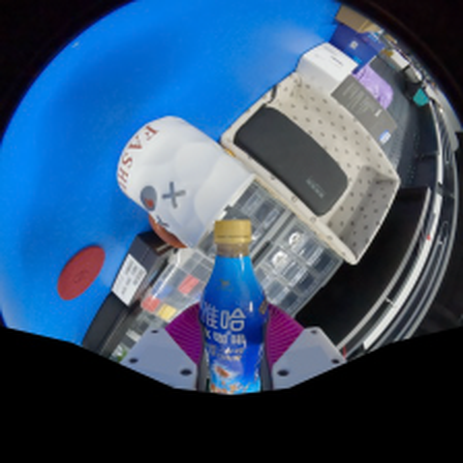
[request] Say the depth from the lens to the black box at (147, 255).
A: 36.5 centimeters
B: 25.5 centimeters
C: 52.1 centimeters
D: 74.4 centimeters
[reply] B
